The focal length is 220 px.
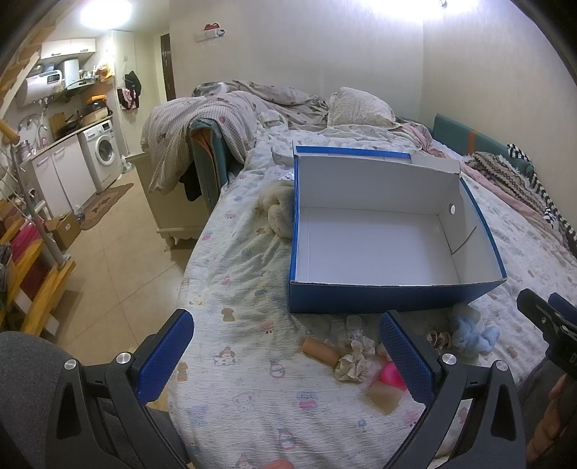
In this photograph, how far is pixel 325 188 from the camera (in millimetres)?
405

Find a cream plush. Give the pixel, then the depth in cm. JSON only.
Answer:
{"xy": [278, 209], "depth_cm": 42.6}

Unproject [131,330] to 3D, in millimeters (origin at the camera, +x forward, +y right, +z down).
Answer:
(774, -698, 382)

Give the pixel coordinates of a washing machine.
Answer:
(103, 152)

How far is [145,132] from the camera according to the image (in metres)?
0.704

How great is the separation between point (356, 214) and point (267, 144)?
446 mm

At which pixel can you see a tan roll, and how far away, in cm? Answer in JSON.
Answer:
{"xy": [321, 352], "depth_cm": 26.5}

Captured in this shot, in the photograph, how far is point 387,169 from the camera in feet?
1.161

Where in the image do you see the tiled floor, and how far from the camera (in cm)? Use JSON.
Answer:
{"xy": [108, 260], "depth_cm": 109.3}

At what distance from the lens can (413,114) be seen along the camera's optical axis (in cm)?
149.4

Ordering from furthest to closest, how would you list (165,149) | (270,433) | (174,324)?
(165,149) → (270,433) → (174,324)

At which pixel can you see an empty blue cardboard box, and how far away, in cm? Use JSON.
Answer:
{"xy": [393, 299], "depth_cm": 25.6}

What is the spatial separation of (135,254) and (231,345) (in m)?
1.192

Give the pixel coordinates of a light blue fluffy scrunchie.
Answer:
(472, 336)

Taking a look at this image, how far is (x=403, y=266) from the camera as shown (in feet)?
1.193

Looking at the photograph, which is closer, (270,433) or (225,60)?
(270,433)

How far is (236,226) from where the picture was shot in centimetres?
45.8

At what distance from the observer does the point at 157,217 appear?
1002mm

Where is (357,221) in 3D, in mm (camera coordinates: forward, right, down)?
(425, 141, -48)

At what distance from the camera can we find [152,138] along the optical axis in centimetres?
67.0

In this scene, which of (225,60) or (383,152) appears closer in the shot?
(383,152)

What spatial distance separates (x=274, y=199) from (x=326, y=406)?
1.219 ft

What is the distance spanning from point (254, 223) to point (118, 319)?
35.51 inches
